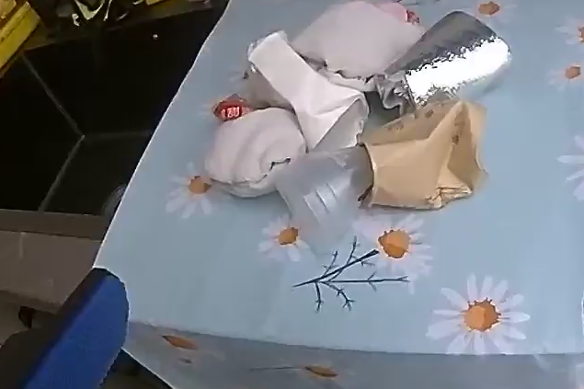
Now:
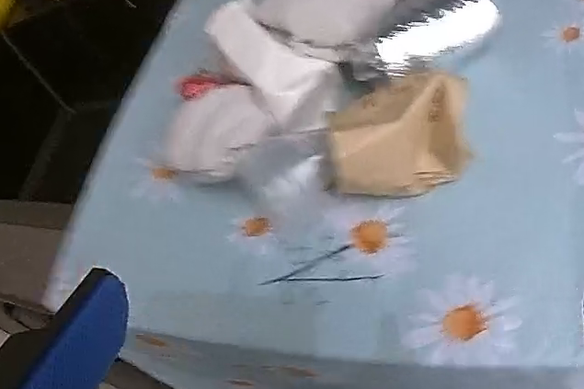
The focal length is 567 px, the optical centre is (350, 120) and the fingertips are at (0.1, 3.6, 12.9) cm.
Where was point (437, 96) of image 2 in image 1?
[459, 119]
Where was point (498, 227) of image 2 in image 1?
[509, 236]
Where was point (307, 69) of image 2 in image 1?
[340, 96]
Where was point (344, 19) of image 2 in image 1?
[373, 53]
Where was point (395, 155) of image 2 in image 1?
[422, 170]
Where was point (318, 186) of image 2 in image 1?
[351, 196]
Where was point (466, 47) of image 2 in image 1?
[482, 81]
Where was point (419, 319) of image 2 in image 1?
[441, 314]
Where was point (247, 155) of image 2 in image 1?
[285, 169]
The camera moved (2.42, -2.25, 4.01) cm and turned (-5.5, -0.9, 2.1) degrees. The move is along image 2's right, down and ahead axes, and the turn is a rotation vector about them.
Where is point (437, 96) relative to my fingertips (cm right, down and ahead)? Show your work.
In image 1: (459, 119)
Lens distortion: small
Without the rotation = (459, 119) rotated by (5.5, 0.9, -2.1) degrees = (468, 60)
Shift in y = 60 - 96 = -36 px
Pixels from centre = 60 - 120 = -60 px
Depth = (focal length * move down - pixels from centre * move ahead) / shift = (567 * (-2.25) - (-60) * 4.01) / (-36) = (-1275.75 - (-240.6)) / (-36) = -1035.15 / (-36) = 28.8 cm
Right of the camera = (x - centre x) * depth / focal length = (437 - 350) * 28.8 / 567 = 4.4 cm
Down from the camera = (y - centre y) * depth / focal length = (96 - 120) * 28.8 / 567 = -1.2 cm
Offset = (right, down, depth) - fingertips = (4.4, -1.2, 28.8) - (0.1, 3.6, 12.9) = (4.3, -4.8, 15.9) cm
Between the fingers? no
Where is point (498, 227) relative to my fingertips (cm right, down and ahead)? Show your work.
In image 1: (509, 236)
Lens distortion: small
Without the rotation = (509, 236) rotated by (5.5, 0.9, -2.1) degrees = (519, 175)
Shift in y = 175 - 227 = -52 px
Pixels from centre = 175 - 120 = 55 px
Depth = (focal length * move down - pixels from centre * move ahead) / shift = (567 * (-2.25) - 55 * 4.01) / (-52) = (-1275.75 - 220.55) / (-52) = -1496.3 / (-52) = 28.8 cm
Right of the camera ≈ 7.8 cm
Down from the camera ≈ 5.7 cm
Offset = (right, down, depth) - fingertips = (7.8, 5.7, 28.8) - (0.1, 3.6, 12.9) = (7.7, 2.1, 15.9) cm
Between the fingers? no
